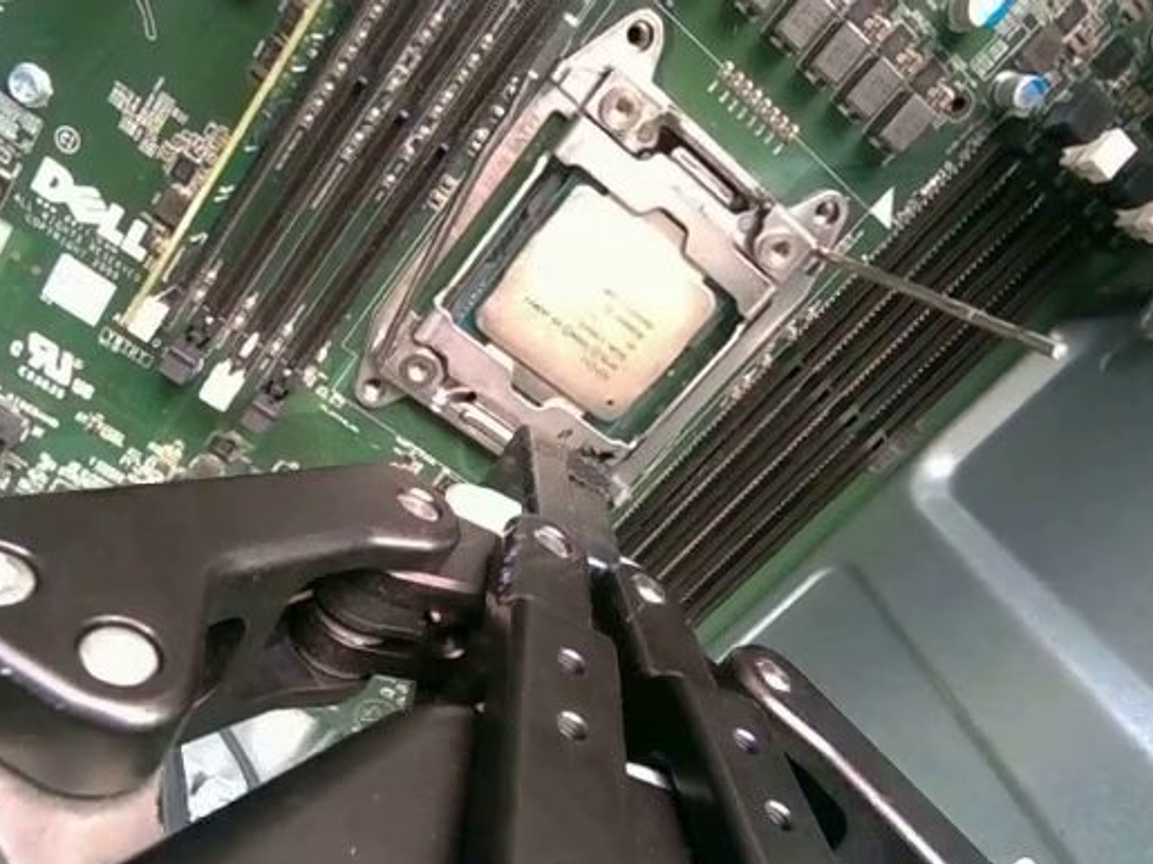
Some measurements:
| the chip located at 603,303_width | 4.3 cm |
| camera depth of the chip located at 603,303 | 19.6 cm |
